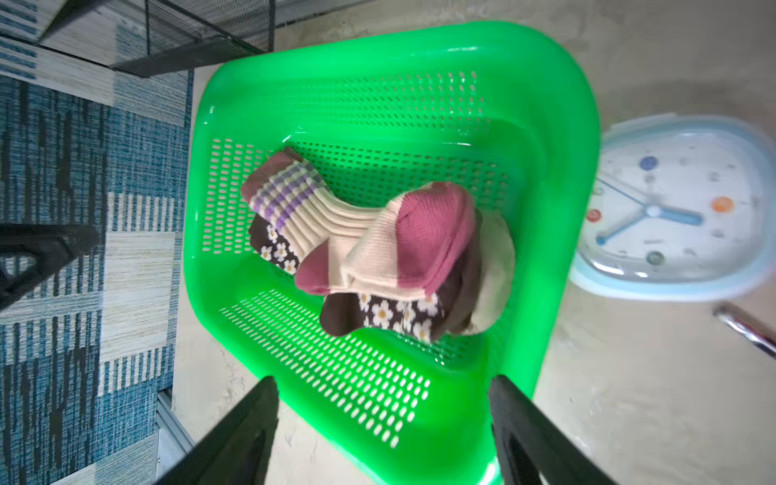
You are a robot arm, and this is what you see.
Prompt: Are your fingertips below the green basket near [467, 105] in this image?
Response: Yes.

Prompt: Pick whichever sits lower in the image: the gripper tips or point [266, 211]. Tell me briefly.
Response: The gripper tips are lower in the image.

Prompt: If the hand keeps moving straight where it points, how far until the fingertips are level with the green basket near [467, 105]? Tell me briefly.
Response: Roughly 149 millimeters.

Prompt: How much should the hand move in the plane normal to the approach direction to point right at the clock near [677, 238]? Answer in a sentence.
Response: Go 163 millimeters right and 21 millimeters up.

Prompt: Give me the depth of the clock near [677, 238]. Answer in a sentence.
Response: I'd say 152 millimeters.

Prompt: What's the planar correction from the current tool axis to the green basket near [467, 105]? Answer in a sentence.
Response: You'd move 57 millimeters right and 81 millimeters up.

